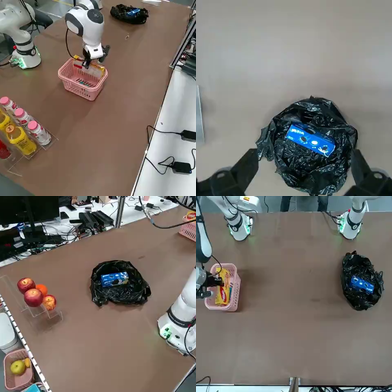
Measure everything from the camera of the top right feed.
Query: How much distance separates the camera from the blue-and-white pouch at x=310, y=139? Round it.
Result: about 56 centimeters
